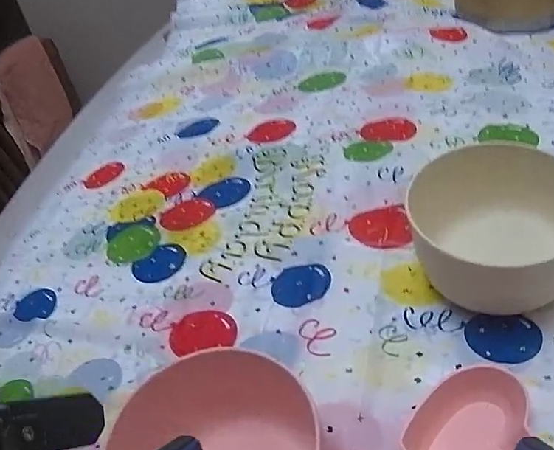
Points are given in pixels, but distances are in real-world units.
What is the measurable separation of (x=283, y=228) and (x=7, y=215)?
0.353m

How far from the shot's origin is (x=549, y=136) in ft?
1.349

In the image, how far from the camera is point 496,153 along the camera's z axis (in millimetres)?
332

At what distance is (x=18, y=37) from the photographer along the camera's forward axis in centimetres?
254.4

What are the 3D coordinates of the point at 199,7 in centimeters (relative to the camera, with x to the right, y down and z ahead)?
(-13.0, -34.6, 82.0)

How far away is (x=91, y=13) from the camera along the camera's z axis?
3.799ft

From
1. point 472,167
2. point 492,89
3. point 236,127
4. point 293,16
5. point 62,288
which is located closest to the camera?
point 472,167

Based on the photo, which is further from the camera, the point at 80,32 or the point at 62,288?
the point at 80,32

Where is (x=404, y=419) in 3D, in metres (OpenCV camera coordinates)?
(0.066, 0.102, 0.270)

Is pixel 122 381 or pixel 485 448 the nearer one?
pixel 485 448

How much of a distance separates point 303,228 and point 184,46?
48.0 cm

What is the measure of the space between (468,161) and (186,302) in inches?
8.46

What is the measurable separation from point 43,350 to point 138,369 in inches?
3.91

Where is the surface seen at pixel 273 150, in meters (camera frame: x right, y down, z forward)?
(-0.004, -0.067, 0.492)

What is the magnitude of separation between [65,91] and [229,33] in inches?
25.24

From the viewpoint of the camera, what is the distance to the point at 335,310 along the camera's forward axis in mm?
338

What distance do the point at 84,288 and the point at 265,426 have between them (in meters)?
0.224

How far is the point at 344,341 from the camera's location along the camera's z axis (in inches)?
12.49

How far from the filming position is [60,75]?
1213 mm

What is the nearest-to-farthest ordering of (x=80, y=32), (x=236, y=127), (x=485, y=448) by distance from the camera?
(x=485, y=448), (x=236, y=127), (x=80, y=32)

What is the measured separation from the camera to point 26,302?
0.445 m

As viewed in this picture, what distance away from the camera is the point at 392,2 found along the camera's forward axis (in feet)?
2.249

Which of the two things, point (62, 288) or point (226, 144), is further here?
point (226, 144)
